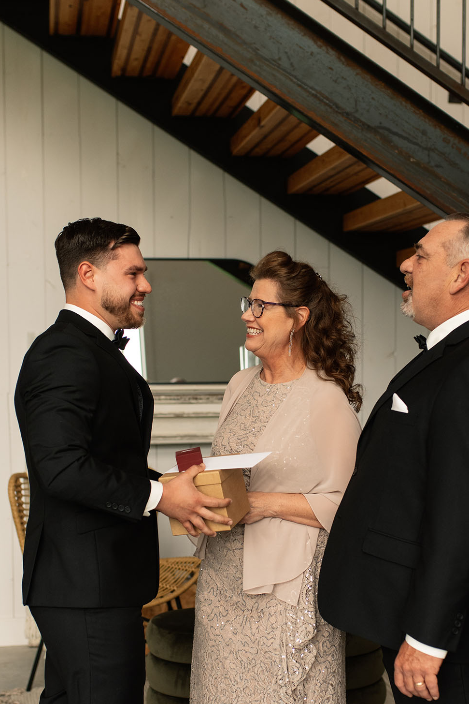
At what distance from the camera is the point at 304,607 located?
251 centimetres

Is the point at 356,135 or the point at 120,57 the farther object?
the point at 120,57

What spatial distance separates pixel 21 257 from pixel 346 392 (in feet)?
9.26

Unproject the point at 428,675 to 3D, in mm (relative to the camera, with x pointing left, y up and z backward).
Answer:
(-424, -705, -2033)

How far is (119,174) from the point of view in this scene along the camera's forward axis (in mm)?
5145

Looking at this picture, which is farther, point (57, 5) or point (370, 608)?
point (57, 5)

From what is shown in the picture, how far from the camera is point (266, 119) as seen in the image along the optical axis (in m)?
4.28

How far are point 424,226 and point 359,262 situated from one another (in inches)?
16.9

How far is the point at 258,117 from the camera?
14.5 feet

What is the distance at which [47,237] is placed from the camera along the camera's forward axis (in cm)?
509

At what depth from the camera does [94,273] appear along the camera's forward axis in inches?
95.5

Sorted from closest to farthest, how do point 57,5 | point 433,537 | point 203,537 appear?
point 433,537
point 203,537
point 57,5

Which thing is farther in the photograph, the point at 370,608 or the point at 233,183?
the point at 233,183

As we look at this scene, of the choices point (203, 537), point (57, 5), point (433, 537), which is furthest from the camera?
point (57, 5)

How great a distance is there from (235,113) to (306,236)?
75cm

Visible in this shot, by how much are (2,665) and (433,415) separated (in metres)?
3.33

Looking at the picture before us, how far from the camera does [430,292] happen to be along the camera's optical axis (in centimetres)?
225

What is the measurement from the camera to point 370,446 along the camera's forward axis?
228 centimetres

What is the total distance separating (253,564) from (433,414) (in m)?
0.72

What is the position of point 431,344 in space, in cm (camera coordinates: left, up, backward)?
(-47, 2, -227)

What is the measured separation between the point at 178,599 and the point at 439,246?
2.94 meters

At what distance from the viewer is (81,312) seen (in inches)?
95.5

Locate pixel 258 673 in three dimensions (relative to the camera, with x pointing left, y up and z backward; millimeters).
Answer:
(-64, -862, -2514)
